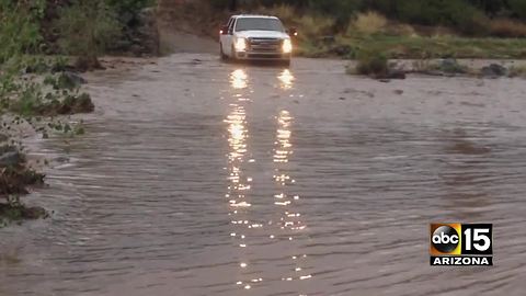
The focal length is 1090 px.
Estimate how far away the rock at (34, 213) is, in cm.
962.5
